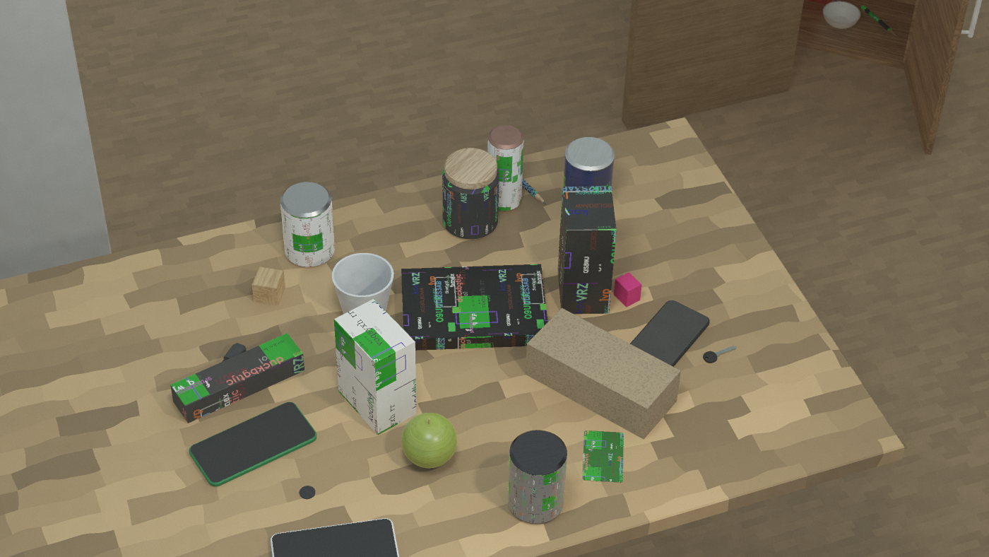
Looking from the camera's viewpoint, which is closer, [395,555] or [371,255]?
[395,555]

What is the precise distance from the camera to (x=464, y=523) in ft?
8.027

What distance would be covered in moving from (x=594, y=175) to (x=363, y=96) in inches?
60.38

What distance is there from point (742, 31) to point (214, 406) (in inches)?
74.92

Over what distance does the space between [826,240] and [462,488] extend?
1654mm

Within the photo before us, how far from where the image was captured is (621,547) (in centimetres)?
336.5

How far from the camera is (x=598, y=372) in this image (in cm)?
254.5

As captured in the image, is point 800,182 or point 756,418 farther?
point 800,182

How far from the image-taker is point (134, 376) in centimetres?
261.4

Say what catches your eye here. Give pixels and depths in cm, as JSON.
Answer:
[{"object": "can", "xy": [537, 476], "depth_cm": 237.2}]

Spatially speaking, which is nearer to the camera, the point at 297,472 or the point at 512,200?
the point at 297,472

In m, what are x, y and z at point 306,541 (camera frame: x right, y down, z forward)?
(-0.242, 0.338, 2.412)

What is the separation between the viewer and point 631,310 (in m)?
2.718

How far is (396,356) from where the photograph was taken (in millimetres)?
2463

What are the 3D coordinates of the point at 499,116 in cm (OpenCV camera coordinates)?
(1.2, -36.1, 418.3)

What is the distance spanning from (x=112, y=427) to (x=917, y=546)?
1550mm

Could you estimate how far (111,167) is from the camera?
404.5 cm

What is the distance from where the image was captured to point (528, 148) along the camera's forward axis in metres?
4.108
